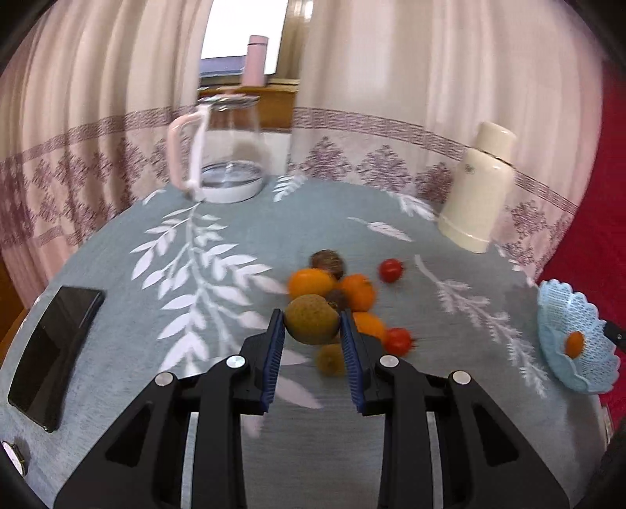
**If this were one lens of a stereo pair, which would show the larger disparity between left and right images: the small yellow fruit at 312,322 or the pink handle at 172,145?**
the small yellow fruit

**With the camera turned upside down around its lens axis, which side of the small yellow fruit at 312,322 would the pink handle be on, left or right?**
right

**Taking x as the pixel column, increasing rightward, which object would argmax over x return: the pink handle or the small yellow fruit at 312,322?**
the small yellow fruit

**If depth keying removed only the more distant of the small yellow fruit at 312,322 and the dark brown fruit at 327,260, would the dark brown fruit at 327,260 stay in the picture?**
no

